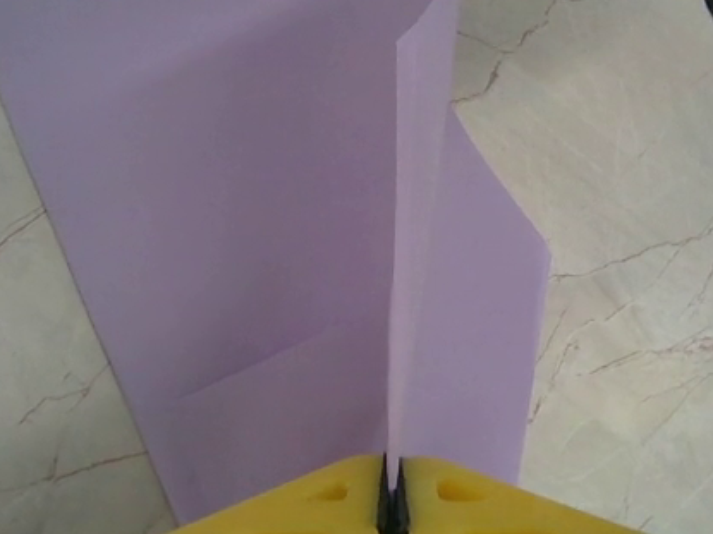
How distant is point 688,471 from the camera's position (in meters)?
0.159

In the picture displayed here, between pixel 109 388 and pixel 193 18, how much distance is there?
0.264 ft

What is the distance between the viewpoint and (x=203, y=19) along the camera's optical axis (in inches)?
5.77

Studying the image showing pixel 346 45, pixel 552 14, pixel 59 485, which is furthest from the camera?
pixel 552 14

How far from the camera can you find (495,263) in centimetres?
15.7

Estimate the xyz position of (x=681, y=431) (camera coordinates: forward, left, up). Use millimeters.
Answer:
(163, -80, -40)

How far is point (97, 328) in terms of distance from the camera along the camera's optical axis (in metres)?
0.120

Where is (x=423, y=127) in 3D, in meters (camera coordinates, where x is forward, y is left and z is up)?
(0.162, -0.016, 0.034)

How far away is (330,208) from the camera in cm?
14.5

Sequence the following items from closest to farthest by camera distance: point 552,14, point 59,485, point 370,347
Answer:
point 59,485
point 370,347
point 552,14

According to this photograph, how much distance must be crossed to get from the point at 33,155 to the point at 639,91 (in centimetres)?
16.9

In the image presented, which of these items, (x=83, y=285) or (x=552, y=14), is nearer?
(x=83, y=285)

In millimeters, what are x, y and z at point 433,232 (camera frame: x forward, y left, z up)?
(153, -18, 8)

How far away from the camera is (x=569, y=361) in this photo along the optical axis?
0.157 metres

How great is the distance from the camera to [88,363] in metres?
0.118

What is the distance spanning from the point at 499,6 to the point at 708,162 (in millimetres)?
82

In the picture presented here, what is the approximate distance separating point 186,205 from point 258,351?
1.25 inches

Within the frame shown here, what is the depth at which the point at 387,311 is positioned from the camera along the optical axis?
0.464 ft

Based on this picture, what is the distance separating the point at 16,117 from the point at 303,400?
7.5 cm

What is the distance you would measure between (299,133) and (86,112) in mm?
43

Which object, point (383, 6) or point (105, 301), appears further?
point (383, 6)

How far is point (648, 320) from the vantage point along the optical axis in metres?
0.171

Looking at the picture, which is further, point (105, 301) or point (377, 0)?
point (377, 0)
